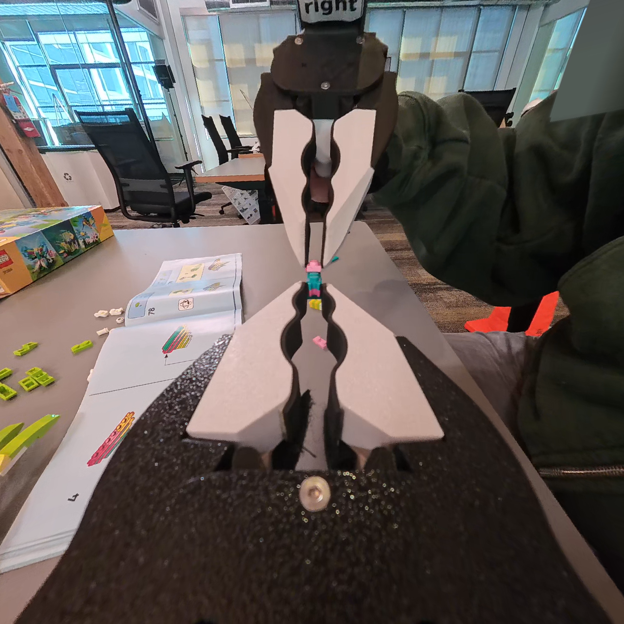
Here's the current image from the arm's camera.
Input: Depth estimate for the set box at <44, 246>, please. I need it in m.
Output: Approx. 0.409 metres
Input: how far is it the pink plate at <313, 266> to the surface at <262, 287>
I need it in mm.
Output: Approx. 222 millimetres
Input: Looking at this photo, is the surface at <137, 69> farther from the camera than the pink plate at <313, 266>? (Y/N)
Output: Y
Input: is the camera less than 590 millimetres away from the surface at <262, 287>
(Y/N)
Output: Y
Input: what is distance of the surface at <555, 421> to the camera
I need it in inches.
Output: Approx. 8.1 inches
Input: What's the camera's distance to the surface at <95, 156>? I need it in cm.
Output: Approx. 336.2 centimetres
